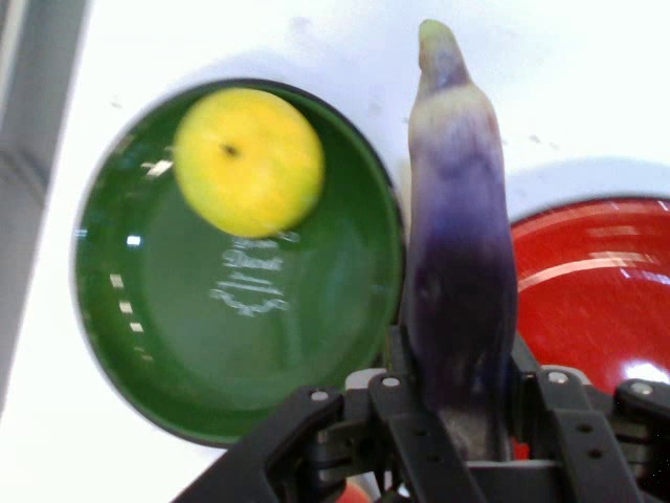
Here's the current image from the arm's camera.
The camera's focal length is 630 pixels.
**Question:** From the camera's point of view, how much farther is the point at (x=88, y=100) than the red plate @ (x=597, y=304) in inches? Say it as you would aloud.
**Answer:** Five inches

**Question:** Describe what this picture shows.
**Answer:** A black gripper holds a purple eggplant above a white surface, with a green dish containing a round yellow fruit on the left and a red dish on the right.

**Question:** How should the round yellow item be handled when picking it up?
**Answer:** Grip it gently around its sides so that it doesn't bruise or roll away.

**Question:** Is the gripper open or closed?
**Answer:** The gripper is closed around an object.

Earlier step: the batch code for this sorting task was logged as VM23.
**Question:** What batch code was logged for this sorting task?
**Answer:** The logged batch code was VM23.

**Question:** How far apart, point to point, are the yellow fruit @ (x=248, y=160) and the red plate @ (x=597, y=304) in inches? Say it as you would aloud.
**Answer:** Eight inches

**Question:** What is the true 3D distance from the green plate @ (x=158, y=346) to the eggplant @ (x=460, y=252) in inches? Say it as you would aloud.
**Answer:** Thirteen inches

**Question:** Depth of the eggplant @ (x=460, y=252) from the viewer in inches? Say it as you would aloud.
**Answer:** Six inches

